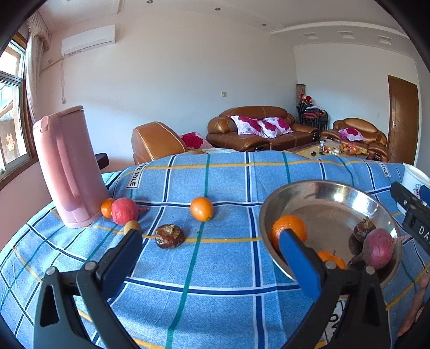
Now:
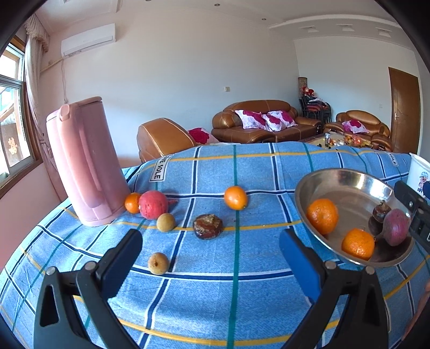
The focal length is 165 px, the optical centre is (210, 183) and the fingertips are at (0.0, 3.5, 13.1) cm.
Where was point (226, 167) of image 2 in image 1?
[198, 176]
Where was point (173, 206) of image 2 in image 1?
[144, 214]
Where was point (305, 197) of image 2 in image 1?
[274, 212]
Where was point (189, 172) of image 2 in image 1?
[162, 181]
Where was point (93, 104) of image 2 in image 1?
[74, 114]
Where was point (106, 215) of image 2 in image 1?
[84, 218]
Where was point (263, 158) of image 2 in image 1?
[236, 168]
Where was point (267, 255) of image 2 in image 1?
[221, 271]
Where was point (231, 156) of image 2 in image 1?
[203, 165]
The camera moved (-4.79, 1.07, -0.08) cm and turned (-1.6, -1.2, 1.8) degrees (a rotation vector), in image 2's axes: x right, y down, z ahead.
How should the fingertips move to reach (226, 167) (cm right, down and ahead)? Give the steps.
Same point in image 1: (198, 176)
Lens distortion: small
With the camera's turn undone = (198, 176) rotated by (1.6, 1.2, -1.8) degrees = (201, 172)
Parallax in x = 201 - 226 = -25 px
Pixels from centre = 201 - 210 = -9 px
Depth = (focal length * move right - pixels from centre * move ahead) / parallax = (165 * (-4.79) - (-9) * (-0.08)) / (-25) = (-790.35 - 0.72) / (-25) = -791.07 / (-25) = 31.6 cm
Right of the camera = (x - centre x) * depth / focal length = (226 - 210) * 31.6 / 165 = 3.1 cm
Down from the camera = (y - centre y) * depth / focal length = (167 - 183) * 31.6 / 165 = -3.1 cm
From the fingertips = (right, down, depth) - fingertips = (3.1, -3.1, 31.6) - (0.0, 3.5, 13.1) = (3.1, -6.6, 18.5) cm
Between the fingers? no
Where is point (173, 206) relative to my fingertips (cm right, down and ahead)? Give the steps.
Same point in image 1: (144, 214)
Lens distortion: too large to triangulate
Depth ~ 28.7 cm
Right of the camera = (x - centre x) * depth / focal length = (173 - 210) * 28.7 / 165 = -6.4 cm
Down from the camera = (y - centre y) * depth / focal length = (206 - 183) * 28.7 / 165 = 4.0 cm
From the fingertips = (right, down, depth) - fingertips = (-6.4, 4.0, 28.7) - (0.0, 3.5, 13.1) = (-6.4, 0.5, 15.6) cm
Between the fingers? no
